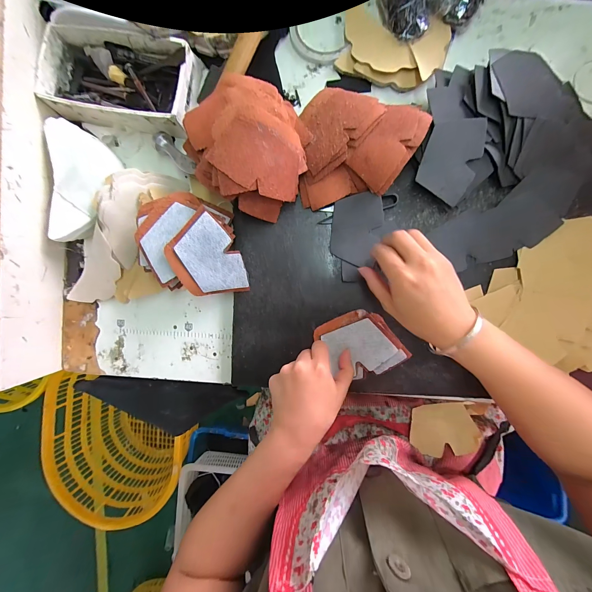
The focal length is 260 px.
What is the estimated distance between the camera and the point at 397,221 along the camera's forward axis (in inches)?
13.13

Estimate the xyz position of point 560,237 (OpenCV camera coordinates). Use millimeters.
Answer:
(310, -69, 308)

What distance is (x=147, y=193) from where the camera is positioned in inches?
13.23

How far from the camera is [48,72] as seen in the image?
12.99 inches

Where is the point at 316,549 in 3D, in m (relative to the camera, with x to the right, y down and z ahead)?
(0.015, 0.182, 0.188)

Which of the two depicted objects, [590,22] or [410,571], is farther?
[590,22]

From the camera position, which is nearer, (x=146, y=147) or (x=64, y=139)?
(x=64, y=139)

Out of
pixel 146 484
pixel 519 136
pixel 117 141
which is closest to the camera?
pixel 519 136

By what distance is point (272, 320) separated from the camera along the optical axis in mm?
344

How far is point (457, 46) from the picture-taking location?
13.20 inches

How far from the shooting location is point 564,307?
299 millimetres

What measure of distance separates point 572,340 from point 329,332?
0.895 ft

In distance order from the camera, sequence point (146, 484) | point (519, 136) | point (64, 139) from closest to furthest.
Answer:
point (519, 136)
point (64, 139)
point (146, 484)

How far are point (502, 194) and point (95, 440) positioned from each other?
1.42 m

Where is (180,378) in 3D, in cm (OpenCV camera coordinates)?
(-16.5, 11.8, 37.3)

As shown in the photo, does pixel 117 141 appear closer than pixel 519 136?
No

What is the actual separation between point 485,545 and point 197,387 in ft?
1.13

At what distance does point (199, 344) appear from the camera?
1.217 ft

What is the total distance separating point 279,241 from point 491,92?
0.29m

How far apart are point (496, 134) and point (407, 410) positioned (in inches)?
13.96

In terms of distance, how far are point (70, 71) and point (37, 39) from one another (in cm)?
3.6

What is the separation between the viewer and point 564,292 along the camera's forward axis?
302 millimetres

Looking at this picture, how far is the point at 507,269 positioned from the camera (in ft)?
1.05
